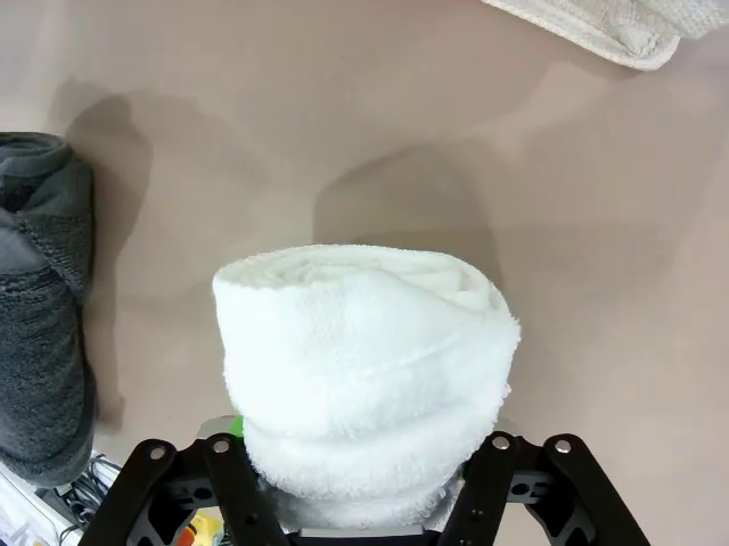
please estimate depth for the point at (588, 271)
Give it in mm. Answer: Maybe 133 millimetres.
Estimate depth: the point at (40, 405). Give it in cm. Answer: Estimated at 15.1 centimetres.
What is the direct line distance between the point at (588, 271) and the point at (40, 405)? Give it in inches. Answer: Approximately 9.8 inches.
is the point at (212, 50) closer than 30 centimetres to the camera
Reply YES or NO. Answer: YES
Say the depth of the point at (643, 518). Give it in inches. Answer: I'd estimate 6.6 inches.
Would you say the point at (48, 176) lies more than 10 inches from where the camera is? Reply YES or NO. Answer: NO
